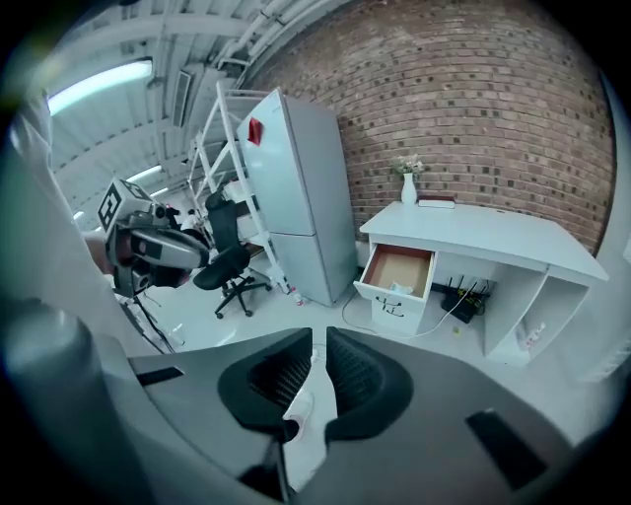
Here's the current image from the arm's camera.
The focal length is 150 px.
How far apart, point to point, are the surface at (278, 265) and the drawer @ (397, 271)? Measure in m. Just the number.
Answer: 1.09
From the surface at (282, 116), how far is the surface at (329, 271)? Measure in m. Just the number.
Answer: 1.08
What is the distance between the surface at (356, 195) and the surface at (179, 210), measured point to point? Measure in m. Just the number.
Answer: 7.22
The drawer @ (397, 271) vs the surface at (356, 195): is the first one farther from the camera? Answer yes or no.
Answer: no
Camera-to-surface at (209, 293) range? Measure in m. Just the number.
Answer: 1.87
